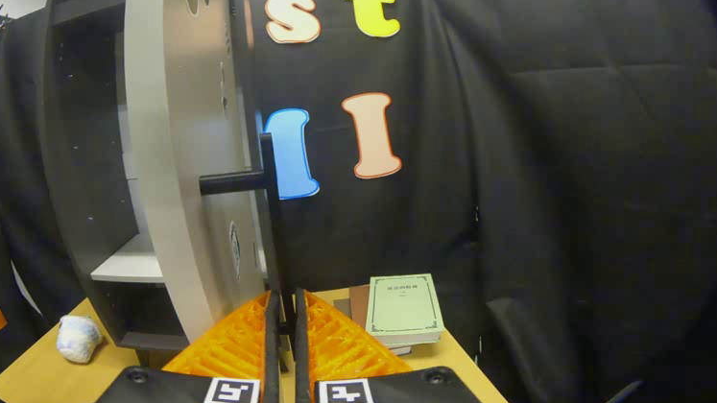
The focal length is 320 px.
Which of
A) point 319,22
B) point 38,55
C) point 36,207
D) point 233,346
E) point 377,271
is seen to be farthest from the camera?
point 377,271

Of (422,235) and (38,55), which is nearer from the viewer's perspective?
(38,55)

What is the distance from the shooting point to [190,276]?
107mm

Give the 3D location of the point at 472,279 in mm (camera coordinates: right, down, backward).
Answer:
(415, 317, -1009)

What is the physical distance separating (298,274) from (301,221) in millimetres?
222

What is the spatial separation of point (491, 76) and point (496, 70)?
2.8cm

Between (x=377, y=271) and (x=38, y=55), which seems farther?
(x=377, y=271)

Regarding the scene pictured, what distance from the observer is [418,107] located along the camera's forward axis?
1.030 meters

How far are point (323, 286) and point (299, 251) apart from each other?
0.588 ft

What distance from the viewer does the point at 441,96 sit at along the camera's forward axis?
3.301 feet

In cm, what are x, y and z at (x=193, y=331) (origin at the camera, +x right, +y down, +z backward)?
(-6.9, 6.9, -11.2)

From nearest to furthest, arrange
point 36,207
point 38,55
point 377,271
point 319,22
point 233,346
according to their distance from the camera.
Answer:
point 233,346
point 38,55
point 36,207
point 319,22
point 377,271

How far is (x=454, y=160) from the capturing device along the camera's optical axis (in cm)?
102.6

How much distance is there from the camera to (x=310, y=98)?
921mm

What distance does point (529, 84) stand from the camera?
732mm

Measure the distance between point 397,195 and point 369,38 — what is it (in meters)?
0.633

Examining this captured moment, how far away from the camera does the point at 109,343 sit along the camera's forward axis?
19.70 inches

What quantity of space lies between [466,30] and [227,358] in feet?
3.769

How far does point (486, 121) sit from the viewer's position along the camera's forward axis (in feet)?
2.938

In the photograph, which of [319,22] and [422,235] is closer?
[319,22]

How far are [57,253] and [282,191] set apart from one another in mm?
775

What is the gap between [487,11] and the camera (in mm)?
767

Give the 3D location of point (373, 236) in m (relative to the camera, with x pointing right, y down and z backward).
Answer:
(0.056, 0.138, -1.066)
